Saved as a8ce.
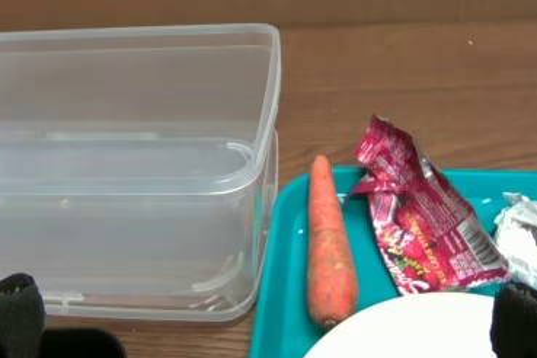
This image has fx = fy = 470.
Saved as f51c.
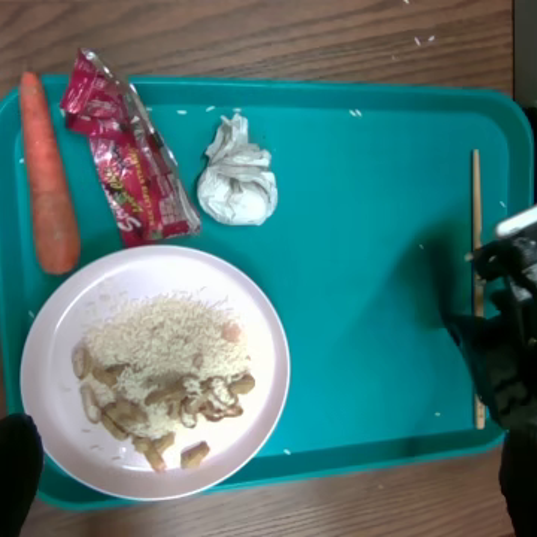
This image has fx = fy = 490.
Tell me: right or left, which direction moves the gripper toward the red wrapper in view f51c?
left
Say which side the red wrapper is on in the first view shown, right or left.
right
